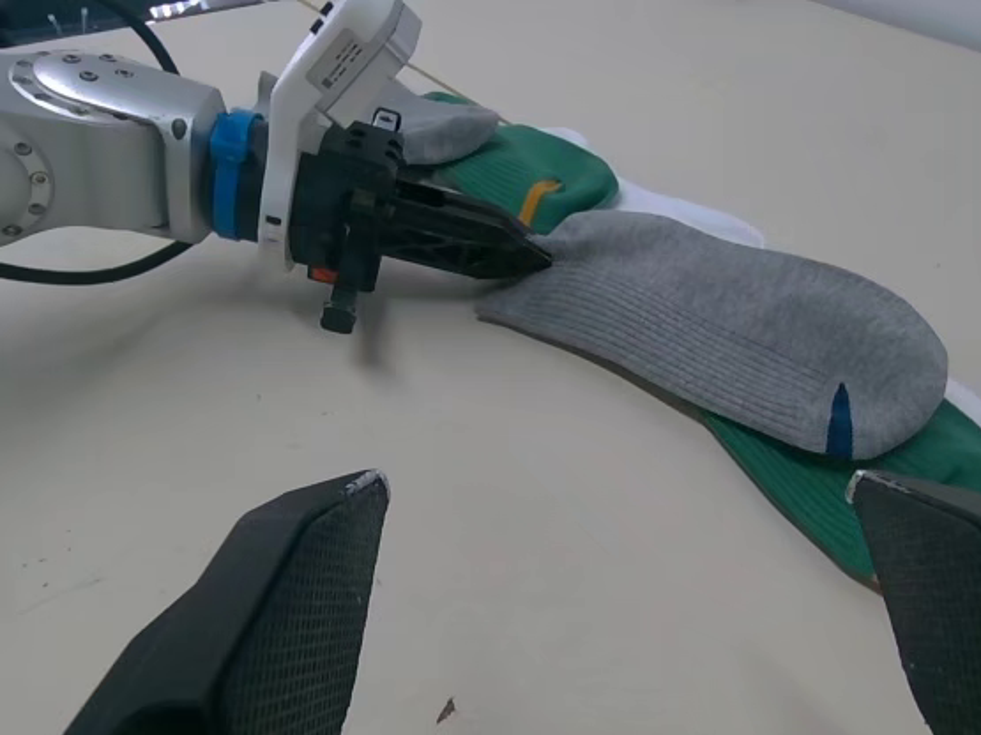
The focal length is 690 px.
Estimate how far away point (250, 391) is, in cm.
26.4
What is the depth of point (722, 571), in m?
0.210
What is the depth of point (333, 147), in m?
0.256
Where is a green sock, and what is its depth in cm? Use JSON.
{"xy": [951, 451], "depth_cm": 21.7}
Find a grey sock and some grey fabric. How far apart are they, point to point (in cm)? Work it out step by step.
Grey sock: at (790, 345), depth ≈ 25.1 cm
Grey fabric: at (442, 133), depth ≈ 36.1 cm
Gap in the image plane ≈ 19.2 cm
Depth gap = 36.1 − 25.1 = 11.0 cm
Total distance = √(gap in the image plane² + depth gap²) = √(19.2² + 11.0²) = 22.1 cm
